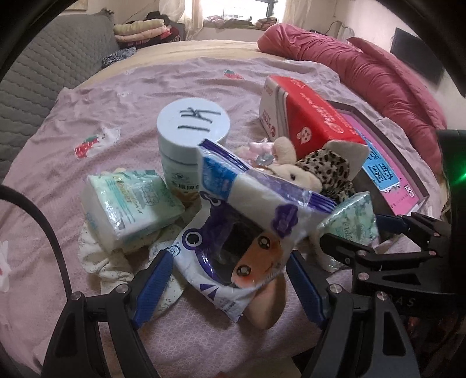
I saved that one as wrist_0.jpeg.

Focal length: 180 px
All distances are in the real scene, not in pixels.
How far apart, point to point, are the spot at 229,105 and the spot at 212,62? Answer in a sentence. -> From the spot at 229,105 to the spot at 212,62 it is 335 millimetres.
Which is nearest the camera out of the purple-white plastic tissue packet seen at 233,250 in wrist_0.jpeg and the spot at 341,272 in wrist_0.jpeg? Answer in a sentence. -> Comparing the purple-white plastic tissue packet seen at 233,250 in wrist_0.jpeg and the spot at 341,272 in wrist_0.jpeg, the smaller distance from the camera belongs to the purple-white plastic tissue packet seen at 233,250 in wrist_0.jpeg.
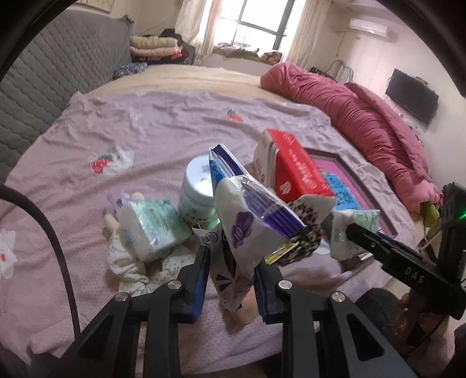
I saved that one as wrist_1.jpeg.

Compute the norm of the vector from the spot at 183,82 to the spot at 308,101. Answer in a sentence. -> The 3D distance between the spot at 183,82 and the spot at 308,101 comes to 743 millimetres.
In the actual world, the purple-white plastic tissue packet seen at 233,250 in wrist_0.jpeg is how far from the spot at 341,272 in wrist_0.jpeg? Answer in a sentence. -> The purple-white plastic tissue packet seen at 233,250 in wrist_0.jpeg and the spot at 341,272 in wrist_0.jpeg sit about 125 millimetres from each other.
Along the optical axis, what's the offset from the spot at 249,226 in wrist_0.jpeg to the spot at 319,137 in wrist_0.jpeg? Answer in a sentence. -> The additional distance from the camera to the spot at 319,137 in wrist_0.jpeg, beyond the spot at 249,226 in wrist_0.jpeg, is 28 millimetres.
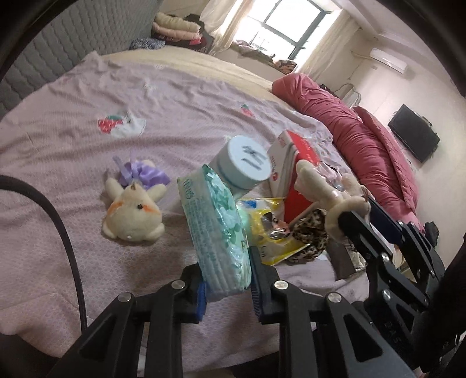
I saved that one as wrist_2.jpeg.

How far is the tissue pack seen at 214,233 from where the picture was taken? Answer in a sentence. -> The range from the camera to the tissue pack seen at 214,233 is 88 millimetres.
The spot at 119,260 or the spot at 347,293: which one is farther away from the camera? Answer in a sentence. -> Between the spot at 119,260 and the spot at 347,293, the more distant from the lens is the spot at 347,293.
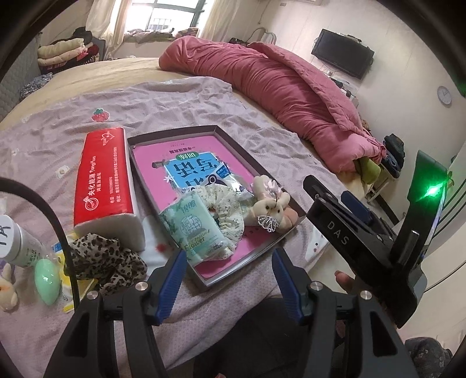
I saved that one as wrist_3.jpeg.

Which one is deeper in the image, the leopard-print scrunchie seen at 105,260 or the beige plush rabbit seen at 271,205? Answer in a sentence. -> In terms of distance to the camera, between the beige plush rabbit seen at 271,205 and the leopard-print scrunchie seen at 105,260 the larger belongs to the beige plush rabbit.
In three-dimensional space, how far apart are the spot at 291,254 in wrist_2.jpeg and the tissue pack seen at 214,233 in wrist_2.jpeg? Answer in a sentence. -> The distance from the spot at 291,254 in wrist_2.jpeg to the tissue pack seen at 214,233 in wrist_2.jpeg is 145 millimetres.
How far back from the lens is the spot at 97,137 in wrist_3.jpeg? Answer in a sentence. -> The z-distance from the camera to the spot at 97,137 in wrist_3.jpeg is 198 millimetres.
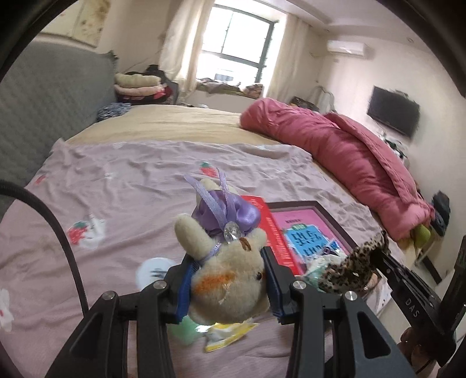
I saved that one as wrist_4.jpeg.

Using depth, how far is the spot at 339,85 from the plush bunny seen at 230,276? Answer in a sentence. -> The estimated distance from the plush bunny seen at 230,276 to the spot at 339,85 is 3478 millimetres.
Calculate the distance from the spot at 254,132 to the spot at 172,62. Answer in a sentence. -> Measured in 3D, the distance from the spot at 254,132 to the spot at 172,62 is 1947 millimetres.
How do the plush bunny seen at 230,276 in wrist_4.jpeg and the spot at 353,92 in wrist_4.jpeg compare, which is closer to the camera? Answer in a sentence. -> Of the spot at 353,92 in wrist_4.jpeg and the plush bunny seen at 230,276 in wrist_4.jpeg, the one nearer the lens is the plush bunny seen at 230,276 in wrist_4.jpeg.
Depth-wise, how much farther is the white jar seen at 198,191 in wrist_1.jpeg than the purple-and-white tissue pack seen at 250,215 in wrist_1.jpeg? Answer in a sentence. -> With the purple-and-white tissue pack seen at 250,215 in wrist_1.jpeg set to zero depth, the white jar seen at 198,191 in wrist_1.jpeg sits at 72 millimetres.
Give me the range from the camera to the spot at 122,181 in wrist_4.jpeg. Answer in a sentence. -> The camera sees the spot at 122,181 in wrist_4.jpeg at a depth of 418 millimetres.
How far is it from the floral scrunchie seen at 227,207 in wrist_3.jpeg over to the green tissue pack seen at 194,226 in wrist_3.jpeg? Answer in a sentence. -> Between the floral scrunchie seen at 227,207 in wrist_3.jpeg and the green tissue pack seen at 194,226 in wrist_3.jpeg, the distance is 65 millimetres.
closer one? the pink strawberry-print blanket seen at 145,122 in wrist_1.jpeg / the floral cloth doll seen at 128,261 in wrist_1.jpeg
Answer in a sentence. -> When the pink strawberry-print blanket seen at 145,122 in wrist_1.jpeg and the floral cloth doll seen at 128,261 in wrist_1.jpeg are compared by distance to the camera, the closer is the floral cloth doll.
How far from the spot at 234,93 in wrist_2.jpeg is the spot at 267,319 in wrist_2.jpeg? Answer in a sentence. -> As the crow flies, the spot at 267,319 in wrist_2.jpeg to the spot at 234,93 in wrist_2.jpeg is 675 millimetres.
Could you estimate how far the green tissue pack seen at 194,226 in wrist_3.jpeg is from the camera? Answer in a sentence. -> The range from the camera to the green tissue pack seen at 194,226 in wrist_3.jpeg is 195 millimetres.
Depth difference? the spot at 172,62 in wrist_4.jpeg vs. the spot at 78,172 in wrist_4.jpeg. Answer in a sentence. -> The distance from the camera to the spot at 172,62 in wrist_4.jpeg minus the distance to the spot at 78,172 in wrist_4.jpeg comes out to 1483 millimetres.
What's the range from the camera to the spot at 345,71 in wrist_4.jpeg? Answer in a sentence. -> The spot at 345,71 in wrist_4.jpeg lies at roughly 1921 millimetres from the camera.
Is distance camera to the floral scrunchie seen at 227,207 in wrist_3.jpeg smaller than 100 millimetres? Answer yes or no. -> no
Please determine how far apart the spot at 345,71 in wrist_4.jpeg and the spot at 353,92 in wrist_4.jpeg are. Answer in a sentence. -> A string stretched from the spot at 345,71 in wrist_4.jpeg to the spot at 353,92 in wrist_4.jpeg would measure 481 millimetres.
